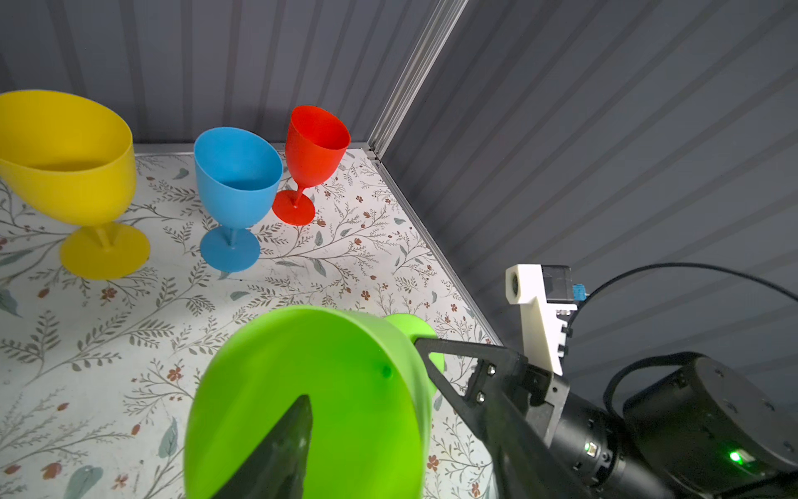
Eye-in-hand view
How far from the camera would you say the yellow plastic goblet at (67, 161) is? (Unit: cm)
It's about 26.4 cm away.
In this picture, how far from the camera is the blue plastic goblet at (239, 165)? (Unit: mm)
Somewhere near 337 mm.
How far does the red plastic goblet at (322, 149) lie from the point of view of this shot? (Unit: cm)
36.7 cm from the camera.
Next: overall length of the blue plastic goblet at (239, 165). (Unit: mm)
It comes to about 184 mm.
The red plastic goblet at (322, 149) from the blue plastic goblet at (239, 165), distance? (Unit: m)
0.101 m or so.
